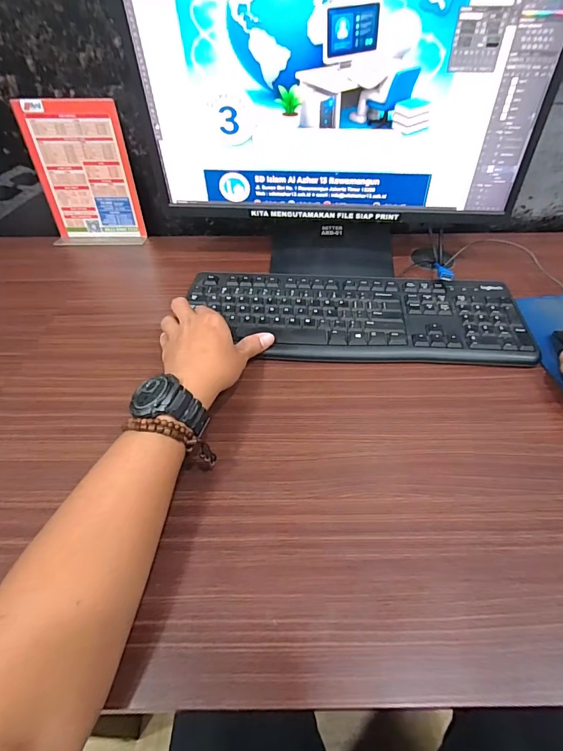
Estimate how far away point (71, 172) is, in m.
0.595
